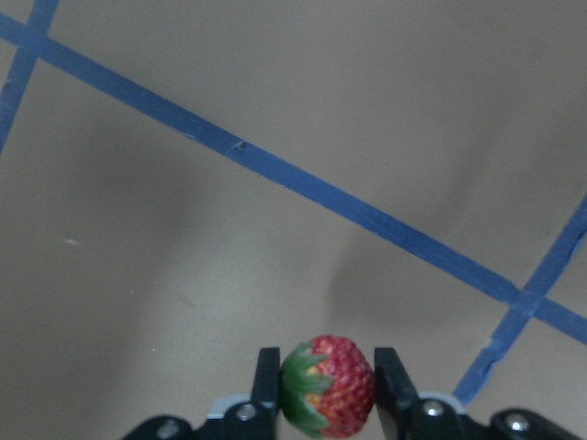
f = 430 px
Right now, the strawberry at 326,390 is 0.029 metres from the gripper tips.
